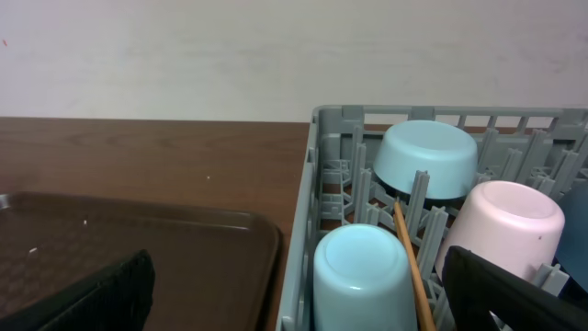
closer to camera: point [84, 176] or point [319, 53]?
Point [84, 176]
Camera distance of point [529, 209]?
~20.4 cm
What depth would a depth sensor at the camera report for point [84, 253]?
~32.0 cm
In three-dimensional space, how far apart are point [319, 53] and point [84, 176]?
~43.8 cm
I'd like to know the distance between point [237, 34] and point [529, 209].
~50.4 cm
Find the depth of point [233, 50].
~55.5 cm
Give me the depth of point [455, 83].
~52.8 cm
